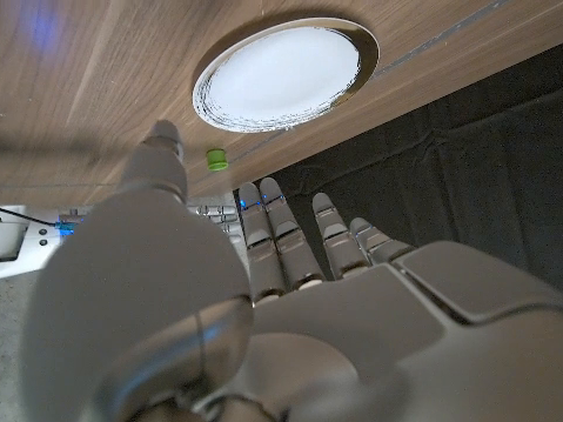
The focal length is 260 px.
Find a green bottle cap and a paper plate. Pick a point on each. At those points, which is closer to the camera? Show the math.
Green bottle cap: at (216, 154), depth ≈ 58.3 cm
Paper plate: at (293, 71), depth ≈ 35.7 cm
Comparison: 35.7 < 58.3
Closer: paper plate
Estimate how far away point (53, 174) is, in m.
0.53
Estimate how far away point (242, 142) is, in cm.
58.5
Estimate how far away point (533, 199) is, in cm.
49.4
